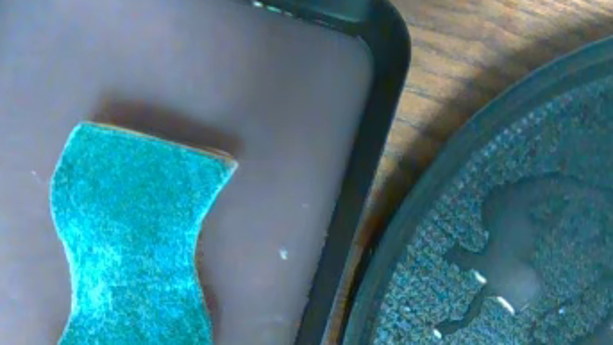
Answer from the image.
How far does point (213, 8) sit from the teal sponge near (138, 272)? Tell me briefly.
About 12.1 cm, straight-line.
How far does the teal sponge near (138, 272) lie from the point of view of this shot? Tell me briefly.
Approximately 23.0 cm.
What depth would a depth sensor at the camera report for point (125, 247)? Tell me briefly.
22.9 cm or so.
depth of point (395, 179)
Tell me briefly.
About 26.9 cm.
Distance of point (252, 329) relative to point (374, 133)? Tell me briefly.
About 10.2 cm.
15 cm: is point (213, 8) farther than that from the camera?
Yes.
